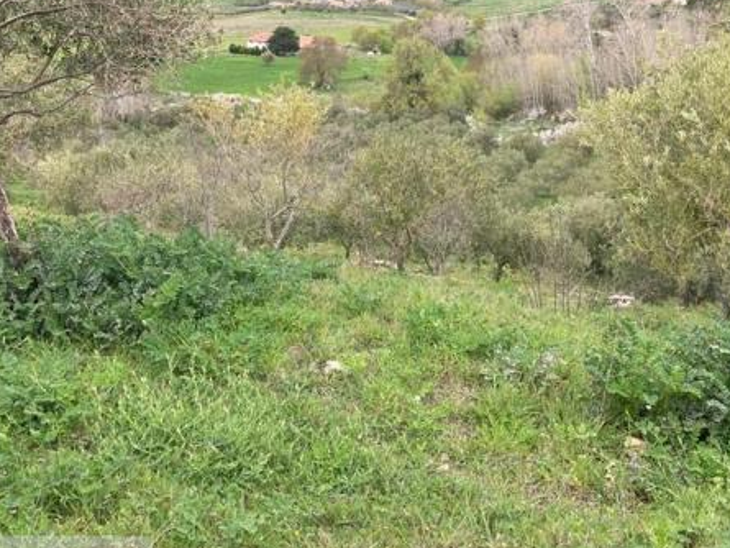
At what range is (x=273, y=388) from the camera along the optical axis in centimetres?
715

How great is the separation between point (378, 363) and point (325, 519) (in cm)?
255

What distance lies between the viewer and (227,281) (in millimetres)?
8873

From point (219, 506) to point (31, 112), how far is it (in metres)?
6.01

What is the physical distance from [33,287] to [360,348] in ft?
12.8

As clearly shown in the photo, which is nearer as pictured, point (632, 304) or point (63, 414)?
point (63, 414)

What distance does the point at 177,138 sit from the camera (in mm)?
55500

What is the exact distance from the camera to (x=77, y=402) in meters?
6.55

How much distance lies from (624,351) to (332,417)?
2959 millimetres

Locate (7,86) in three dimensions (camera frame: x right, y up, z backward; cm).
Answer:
(-500, 263, -1007)

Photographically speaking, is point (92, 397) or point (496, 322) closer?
point (92, 397)

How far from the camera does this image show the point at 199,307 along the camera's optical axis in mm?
8265

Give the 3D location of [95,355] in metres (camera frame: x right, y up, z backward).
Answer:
(-2.69, -0.81, -7.32)

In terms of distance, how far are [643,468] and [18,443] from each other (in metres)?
5.07

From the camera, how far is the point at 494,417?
22.0ft

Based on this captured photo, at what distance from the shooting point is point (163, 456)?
229 inches

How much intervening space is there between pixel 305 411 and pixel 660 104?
697 inches

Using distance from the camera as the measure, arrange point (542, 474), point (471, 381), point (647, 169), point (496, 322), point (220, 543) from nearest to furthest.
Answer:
point (220, 543) → point (542, 474) → point (471, 381) → point (496, 322) → point (647, 169)

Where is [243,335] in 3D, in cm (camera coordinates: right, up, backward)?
(-130, -66, -782)

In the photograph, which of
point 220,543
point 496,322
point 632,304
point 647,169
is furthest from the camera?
point 632,304

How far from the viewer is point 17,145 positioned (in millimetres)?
19994

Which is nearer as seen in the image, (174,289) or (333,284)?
(174,289)

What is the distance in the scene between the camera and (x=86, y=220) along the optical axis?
11.2 metres
